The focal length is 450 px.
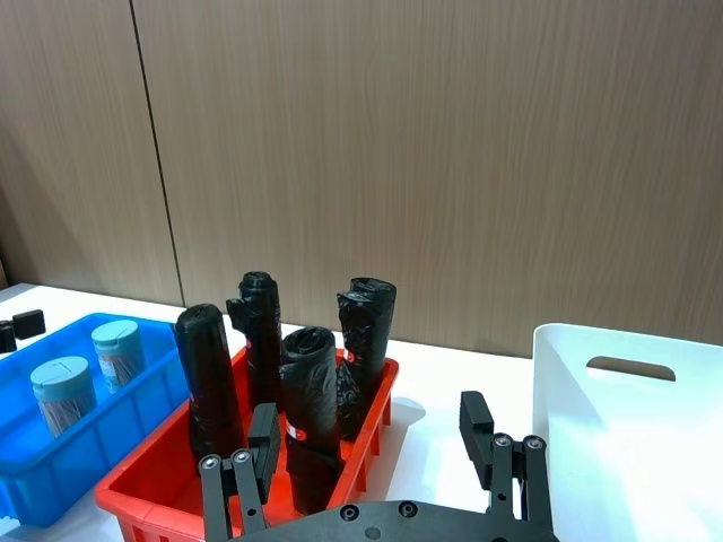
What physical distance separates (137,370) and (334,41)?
1.520 feet

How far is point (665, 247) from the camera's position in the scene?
50.7cm

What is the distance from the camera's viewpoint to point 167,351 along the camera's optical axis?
558mm

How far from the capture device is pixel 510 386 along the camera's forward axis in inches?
21.73

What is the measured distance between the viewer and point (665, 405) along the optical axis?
1.438ft

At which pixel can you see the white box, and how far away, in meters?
[588,452], 0.445 meters

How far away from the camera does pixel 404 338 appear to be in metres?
0.657

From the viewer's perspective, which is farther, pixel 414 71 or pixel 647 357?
pixel 414 71

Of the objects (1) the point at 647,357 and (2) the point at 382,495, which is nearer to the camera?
(2) the point at 382,495

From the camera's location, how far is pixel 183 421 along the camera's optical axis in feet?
1.302

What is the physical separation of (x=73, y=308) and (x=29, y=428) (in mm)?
332

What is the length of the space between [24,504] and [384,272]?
17.71 inches

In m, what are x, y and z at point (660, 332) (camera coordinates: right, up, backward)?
(0.370, -0.075, -0.543)

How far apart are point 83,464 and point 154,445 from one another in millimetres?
87

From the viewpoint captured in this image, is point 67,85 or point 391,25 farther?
point 67,85

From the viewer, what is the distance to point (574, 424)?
47.4 cm

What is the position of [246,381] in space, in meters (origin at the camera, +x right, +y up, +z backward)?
(-0.125, -0.121, -0.490)

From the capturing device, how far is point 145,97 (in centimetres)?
64.5
